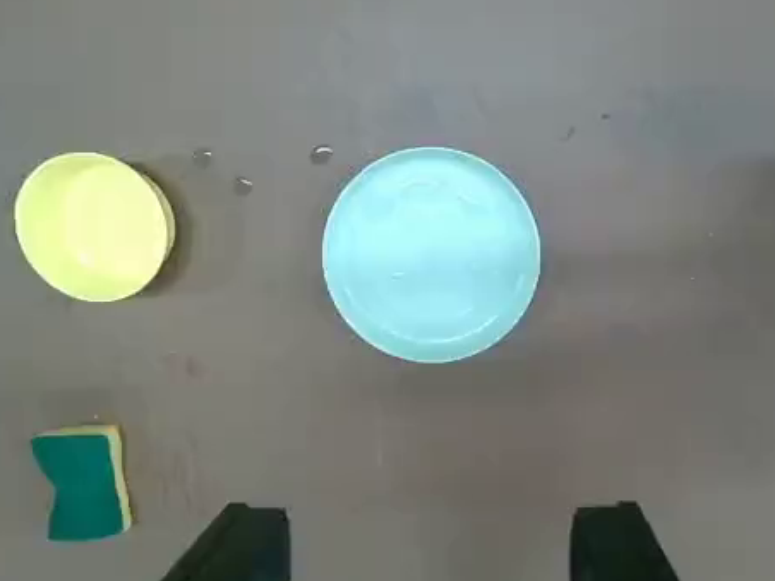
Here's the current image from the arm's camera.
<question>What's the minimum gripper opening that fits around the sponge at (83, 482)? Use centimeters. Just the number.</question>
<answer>6.5</answer>
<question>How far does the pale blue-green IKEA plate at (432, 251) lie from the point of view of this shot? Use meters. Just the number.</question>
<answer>0.575</answer>
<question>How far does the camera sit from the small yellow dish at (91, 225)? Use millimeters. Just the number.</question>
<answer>556</answer>
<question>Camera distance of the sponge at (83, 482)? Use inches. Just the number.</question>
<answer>23.6</answer>
